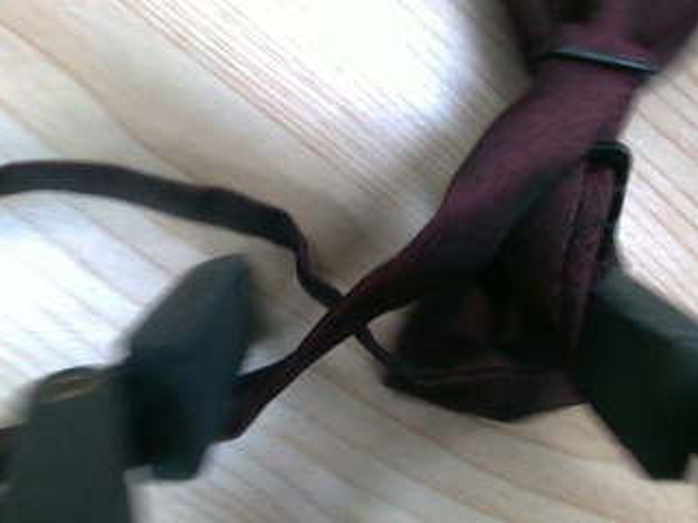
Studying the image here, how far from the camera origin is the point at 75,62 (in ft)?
0.306

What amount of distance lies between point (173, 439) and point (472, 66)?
0.282 feet

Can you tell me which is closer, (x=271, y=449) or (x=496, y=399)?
(x=496, y=399)

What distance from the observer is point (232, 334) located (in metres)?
0.079

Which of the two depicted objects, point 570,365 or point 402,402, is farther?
point 402,402

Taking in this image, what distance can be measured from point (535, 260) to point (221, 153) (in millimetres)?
64

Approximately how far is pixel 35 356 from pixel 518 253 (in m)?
0.103

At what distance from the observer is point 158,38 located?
3.65 inches

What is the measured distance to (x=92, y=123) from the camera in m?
0.096

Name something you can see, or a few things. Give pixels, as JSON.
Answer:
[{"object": "dark red bow tie", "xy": [544, 238]}]

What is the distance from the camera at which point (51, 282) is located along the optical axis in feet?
0.336

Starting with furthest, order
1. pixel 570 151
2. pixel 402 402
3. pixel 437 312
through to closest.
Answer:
pixel 402 402, pixel 437 312, pixel 570 151

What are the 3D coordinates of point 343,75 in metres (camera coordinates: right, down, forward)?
(-0.001, -0.037, 0.095)

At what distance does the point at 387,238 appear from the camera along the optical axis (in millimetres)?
103

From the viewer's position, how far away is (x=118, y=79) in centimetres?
9.4

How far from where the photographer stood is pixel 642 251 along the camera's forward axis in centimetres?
10.6

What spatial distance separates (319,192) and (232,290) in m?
0.032

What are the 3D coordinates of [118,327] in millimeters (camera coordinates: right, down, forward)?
(-50, 15, 105)
